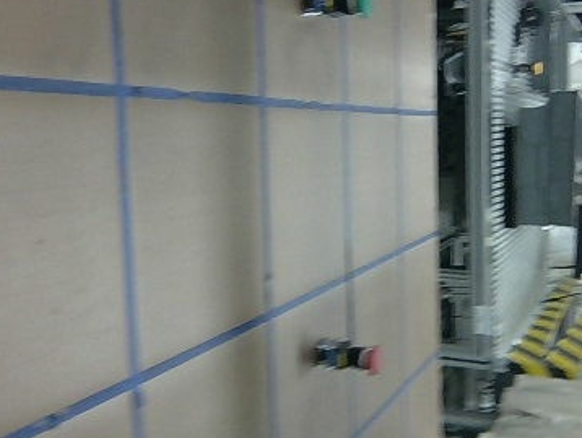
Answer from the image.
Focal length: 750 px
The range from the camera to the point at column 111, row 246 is 0.620 metres.
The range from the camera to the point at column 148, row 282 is 0.666 metres.
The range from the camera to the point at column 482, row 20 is 1.962 metres.
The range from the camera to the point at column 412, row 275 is 1.351 metres.
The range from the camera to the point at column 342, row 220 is 1.051 metres.
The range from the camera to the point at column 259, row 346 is 0.854 metres.
